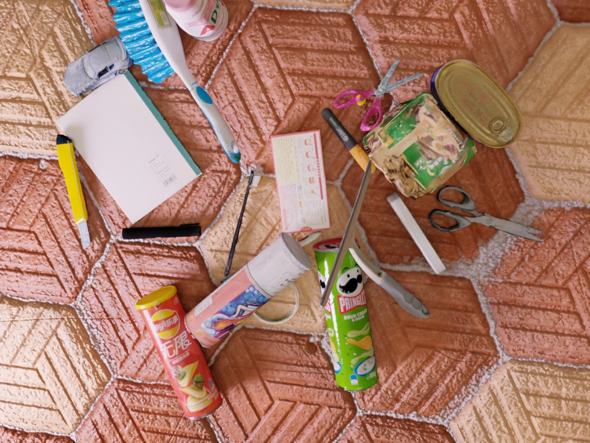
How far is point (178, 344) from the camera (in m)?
0.901
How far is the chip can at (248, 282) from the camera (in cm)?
88.8
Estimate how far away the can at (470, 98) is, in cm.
81.5
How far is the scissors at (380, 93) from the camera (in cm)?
82.1
